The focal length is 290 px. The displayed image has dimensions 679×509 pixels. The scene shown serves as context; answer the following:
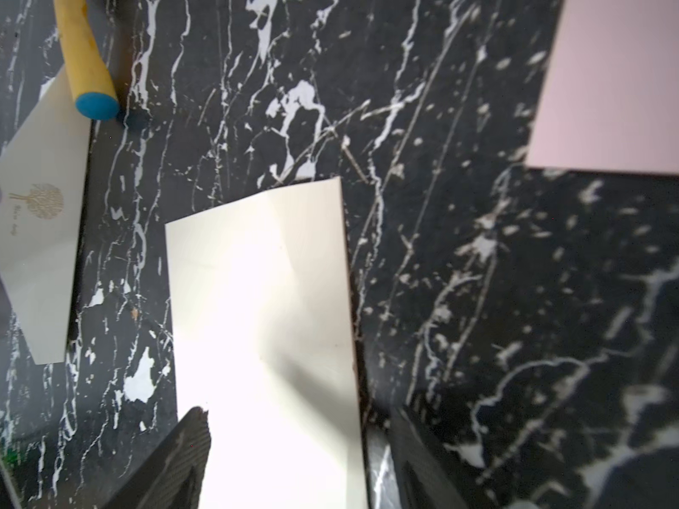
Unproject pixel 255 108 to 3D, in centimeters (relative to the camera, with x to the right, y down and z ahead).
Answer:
(-4.0, -6.4, 13.0)

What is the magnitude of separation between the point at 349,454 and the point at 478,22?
14.2 centimetres

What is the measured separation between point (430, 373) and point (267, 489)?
89 mm

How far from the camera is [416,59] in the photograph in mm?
102

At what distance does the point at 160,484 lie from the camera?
59 millimetres

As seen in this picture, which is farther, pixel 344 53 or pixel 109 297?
pixel 109 297

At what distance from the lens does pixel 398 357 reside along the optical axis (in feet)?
0.33

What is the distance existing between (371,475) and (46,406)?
0.30 meters

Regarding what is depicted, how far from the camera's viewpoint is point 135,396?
164 mm

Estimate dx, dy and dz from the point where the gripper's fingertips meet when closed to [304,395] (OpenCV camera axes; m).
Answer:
(-0.002, 0.002, 0.022)

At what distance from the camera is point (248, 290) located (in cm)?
12.8

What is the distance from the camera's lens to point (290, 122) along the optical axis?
12.2 cm

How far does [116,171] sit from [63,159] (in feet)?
0.17

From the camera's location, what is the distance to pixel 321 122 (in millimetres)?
116

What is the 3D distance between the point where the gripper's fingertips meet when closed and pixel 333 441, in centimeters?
2.4

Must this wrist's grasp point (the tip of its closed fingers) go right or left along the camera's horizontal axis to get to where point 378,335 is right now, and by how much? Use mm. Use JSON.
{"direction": "right", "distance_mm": 26}

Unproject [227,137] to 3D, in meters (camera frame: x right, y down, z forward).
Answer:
(-0.057, -0.055, 0.137)

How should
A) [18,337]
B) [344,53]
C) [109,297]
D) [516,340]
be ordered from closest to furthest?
[516,340], [344,53], [109,297], [18,337]

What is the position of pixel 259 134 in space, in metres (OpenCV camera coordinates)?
(-0.037, -0.052, 0.129)

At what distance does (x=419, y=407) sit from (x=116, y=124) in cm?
24.0

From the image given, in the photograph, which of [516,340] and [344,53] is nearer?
[516,340]

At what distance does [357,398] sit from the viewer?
0.11 meters

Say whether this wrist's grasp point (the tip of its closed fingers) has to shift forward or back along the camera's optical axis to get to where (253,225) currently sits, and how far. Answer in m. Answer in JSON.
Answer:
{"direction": "forward", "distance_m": 0.035}

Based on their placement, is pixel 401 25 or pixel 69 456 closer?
pixel 401 25

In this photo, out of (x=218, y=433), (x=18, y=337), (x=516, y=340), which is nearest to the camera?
(x=516, y=340)

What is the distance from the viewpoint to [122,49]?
0.18 meters

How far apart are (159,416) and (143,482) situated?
0.397 feet
